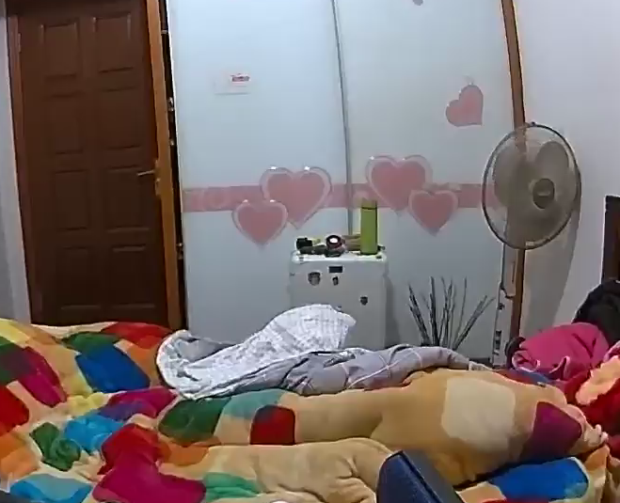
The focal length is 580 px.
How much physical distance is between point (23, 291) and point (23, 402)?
2.262 metres

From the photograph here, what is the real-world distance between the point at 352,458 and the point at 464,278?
1.720m

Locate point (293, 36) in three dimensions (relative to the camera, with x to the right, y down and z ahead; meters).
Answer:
(-0.029, -0.878, 2.295)

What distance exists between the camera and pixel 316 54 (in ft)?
7.593

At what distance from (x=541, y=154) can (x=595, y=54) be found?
41.0 cm

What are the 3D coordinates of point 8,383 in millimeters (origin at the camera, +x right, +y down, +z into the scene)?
(-556, 249, 966)

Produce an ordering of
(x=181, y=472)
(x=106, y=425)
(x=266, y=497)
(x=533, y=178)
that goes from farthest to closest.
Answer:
1. (x=533, y=178)
2. (x=106, y=425)
3. (x=181, y=472)
4. (x=266, y=497)

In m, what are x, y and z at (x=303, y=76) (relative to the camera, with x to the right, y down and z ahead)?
(0.000, -0.709, 2.326)

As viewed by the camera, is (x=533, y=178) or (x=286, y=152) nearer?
(x=533, y=178)

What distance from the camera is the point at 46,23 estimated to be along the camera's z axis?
2.738m

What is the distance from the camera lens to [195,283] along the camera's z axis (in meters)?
2.412

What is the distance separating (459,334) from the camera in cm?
246.2

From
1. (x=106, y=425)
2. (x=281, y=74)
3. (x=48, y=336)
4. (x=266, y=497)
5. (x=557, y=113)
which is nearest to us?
(x=266, y=497)

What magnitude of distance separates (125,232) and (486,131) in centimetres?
186.6

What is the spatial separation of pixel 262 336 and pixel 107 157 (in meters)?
1.913

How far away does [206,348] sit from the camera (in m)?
1.317

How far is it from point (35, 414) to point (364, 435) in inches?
23.48

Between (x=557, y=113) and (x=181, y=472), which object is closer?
(x=181, y=472)

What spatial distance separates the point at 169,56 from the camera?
2.270m

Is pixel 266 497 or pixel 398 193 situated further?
pixel 398 193

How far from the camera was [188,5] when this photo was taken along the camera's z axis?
7.359 ft

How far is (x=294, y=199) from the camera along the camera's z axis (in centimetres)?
239.7

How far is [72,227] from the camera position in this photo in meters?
2.911
